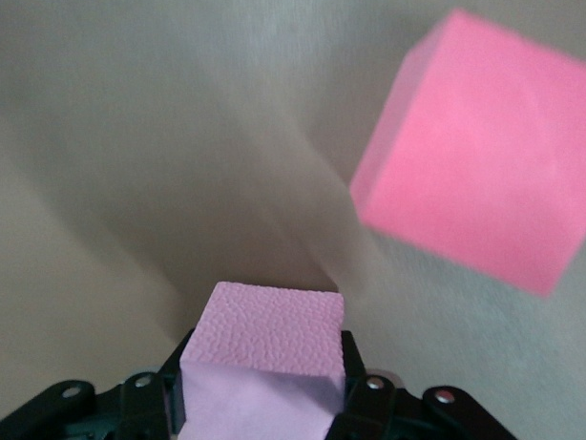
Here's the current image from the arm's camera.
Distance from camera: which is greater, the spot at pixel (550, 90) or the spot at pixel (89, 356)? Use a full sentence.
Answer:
Between the spot at pixel (550, 90) and the spot at pixel (89, 356), the one lying at greater depth is the spot at pixel (89, 356).
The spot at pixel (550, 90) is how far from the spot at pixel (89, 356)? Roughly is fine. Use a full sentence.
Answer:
The segment joining the spot at pixel (89, 356) and the spot at pixel (550, 90) has a length of 9 inches.
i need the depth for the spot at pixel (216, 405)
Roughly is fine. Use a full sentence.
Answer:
Along the camera's viewing axis, the spot at pixel (216, 405) is 5 inches out.
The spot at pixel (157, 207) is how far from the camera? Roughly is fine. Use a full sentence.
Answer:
The distance from the camera to the spot at pixel (157, 207) is 7 inches.
